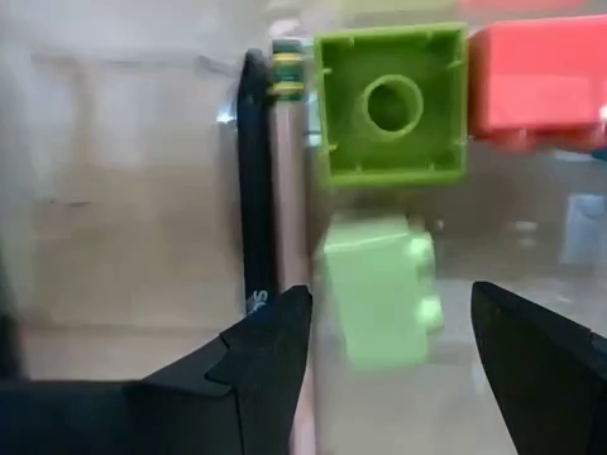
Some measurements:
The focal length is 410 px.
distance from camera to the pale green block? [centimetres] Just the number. 10.4
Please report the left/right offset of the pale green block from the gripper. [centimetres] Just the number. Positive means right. -0.4
